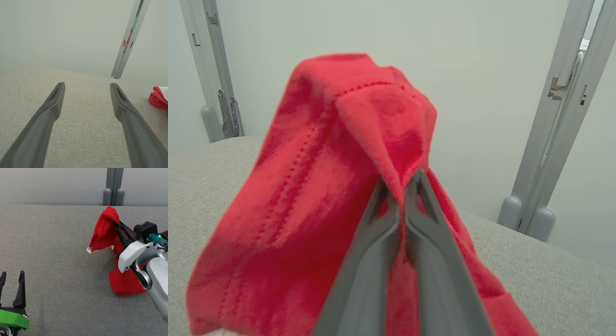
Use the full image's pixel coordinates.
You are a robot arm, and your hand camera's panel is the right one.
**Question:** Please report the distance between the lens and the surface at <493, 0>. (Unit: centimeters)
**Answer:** 53.0 cm

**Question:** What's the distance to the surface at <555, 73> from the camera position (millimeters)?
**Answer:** 531 mm

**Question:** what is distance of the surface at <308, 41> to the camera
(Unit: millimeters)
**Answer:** 796 mm

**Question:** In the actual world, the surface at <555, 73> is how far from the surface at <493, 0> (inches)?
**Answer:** 6.6 in

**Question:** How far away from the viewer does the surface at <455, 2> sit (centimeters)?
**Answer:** 56.5 cm

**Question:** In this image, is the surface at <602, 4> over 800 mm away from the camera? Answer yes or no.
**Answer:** No

